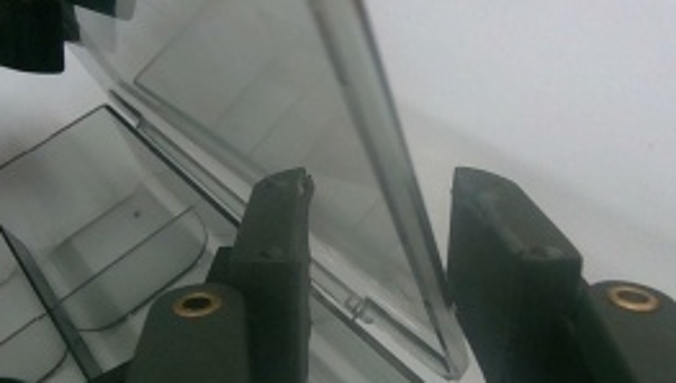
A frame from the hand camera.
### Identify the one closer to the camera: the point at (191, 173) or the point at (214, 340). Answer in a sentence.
I'd say the point at (214, 340).

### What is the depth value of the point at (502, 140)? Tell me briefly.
Roughly 234 mm.

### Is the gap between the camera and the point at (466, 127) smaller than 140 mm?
no

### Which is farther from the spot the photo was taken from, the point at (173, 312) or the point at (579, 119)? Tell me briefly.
The point at (579, 119), I'd say.

